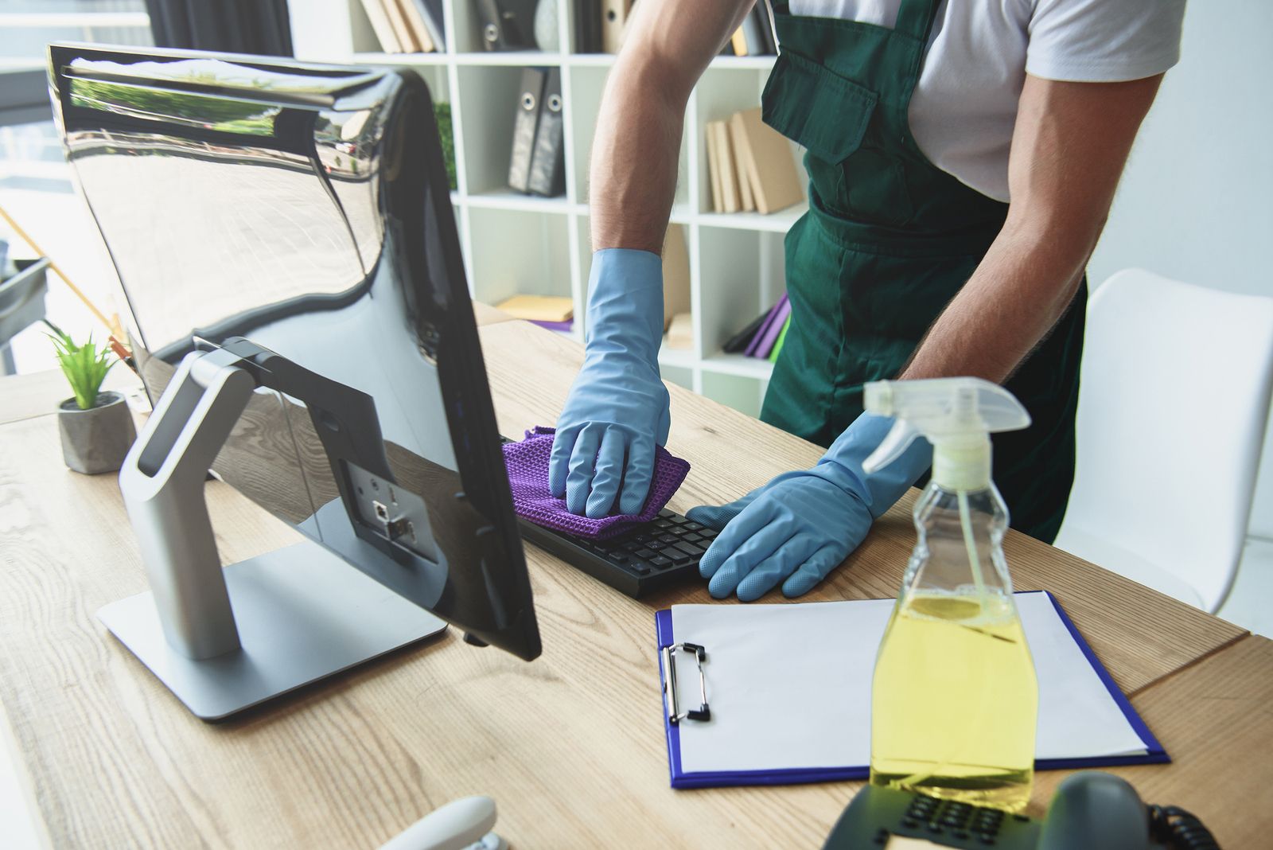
In this photo, of the computer monitor seen at (293,365) and the spray bottle seen at (955,611), the more distant one is the computer monitor.
The blue clipboard seen at (865,770) sits 102 centimetres from the camera.
The depth at the clipboard seen at (776,773) is 102 centimetres.
The true length of the blue clipboard seen at (865,770), not its pixel size, is 30 centimetres.
